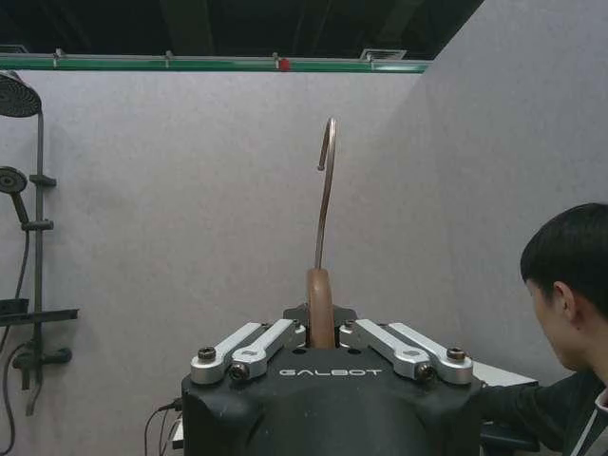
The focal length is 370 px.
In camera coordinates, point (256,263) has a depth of 64.9 inches.
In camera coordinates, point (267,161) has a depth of 68.2 inches.
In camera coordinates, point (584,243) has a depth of 20.9 inches.
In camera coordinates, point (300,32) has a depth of 173.6 inches.
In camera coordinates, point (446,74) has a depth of 68.6 inches.
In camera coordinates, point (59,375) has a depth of 57.0 inches.
